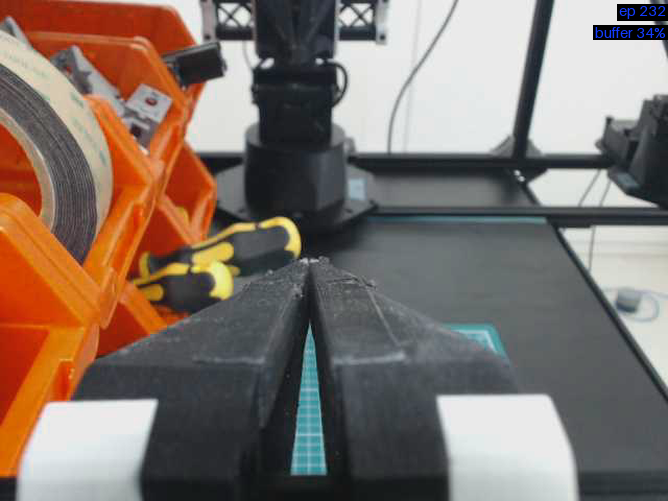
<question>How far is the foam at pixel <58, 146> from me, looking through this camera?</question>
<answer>23.5 centimeters</answer>
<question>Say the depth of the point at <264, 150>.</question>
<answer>75.0 centimeters</answer>
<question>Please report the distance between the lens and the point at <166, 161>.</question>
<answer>35.7 centimeters</answer>
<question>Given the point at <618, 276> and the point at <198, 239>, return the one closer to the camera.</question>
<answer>The point at <198, 239></answer>
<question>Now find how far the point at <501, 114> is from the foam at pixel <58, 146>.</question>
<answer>186.3 centimeters</answer>
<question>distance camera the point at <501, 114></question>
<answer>195.5 centimeters</answer>
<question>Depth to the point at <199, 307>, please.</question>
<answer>37.6 centimeters</answer>
